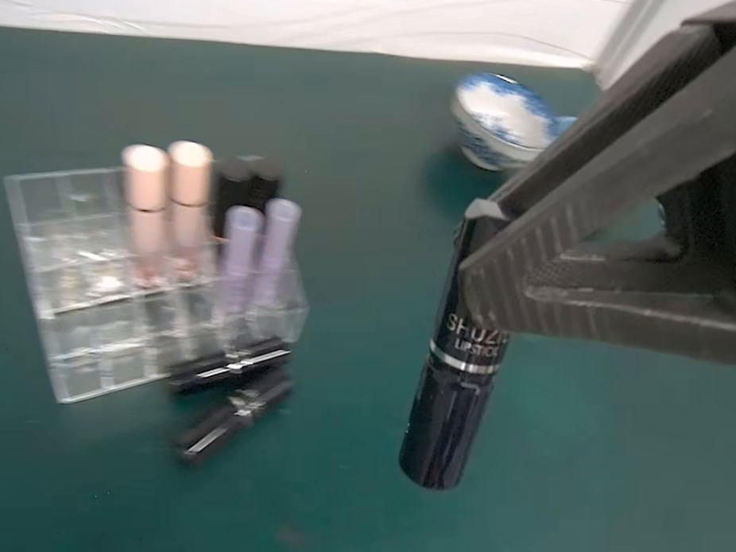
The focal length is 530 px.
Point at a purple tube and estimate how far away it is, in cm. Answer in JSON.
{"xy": [283, 213], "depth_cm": 31.5}
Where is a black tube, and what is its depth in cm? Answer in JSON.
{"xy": [463, 359], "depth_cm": 13.1}
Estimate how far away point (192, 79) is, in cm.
49.3
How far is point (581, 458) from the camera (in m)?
0.392
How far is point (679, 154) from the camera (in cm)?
9.6
